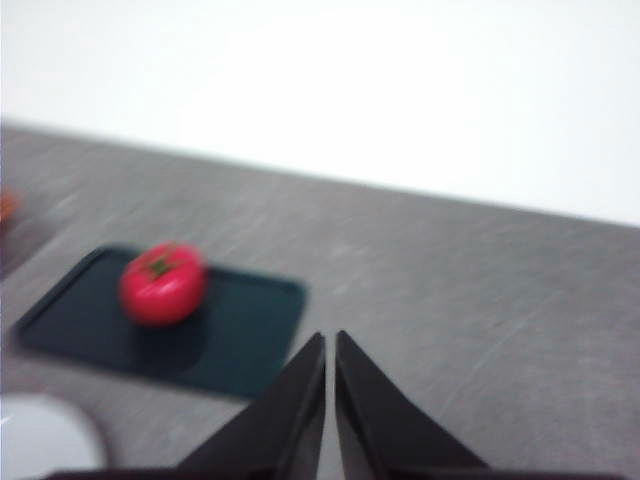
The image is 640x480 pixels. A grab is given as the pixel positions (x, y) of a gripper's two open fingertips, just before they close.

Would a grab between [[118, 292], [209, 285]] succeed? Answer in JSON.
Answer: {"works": true}

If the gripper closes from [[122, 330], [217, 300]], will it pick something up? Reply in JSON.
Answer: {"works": false, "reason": "slips"}

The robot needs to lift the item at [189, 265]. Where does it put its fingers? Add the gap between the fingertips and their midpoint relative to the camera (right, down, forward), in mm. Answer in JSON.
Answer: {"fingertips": [[116, 295], [210, 279]], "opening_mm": 90, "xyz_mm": [-166, 50, 460]}

